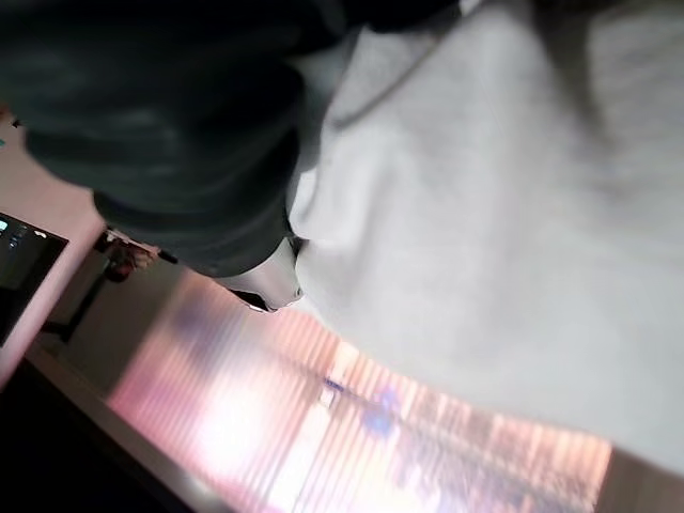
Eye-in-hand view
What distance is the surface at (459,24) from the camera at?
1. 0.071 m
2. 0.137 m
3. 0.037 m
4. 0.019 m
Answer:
1.
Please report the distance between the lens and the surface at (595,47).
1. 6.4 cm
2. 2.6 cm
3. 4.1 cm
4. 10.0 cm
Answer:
1.
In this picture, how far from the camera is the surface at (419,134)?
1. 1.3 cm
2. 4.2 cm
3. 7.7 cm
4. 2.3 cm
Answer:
3.
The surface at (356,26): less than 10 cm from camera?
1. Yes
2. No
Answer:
1.
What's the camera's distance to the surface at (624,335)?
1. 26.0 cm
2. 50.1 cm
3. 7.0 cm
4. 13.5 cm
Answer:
3.
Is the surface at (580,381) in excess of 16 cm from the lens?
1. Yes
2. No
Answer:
2.
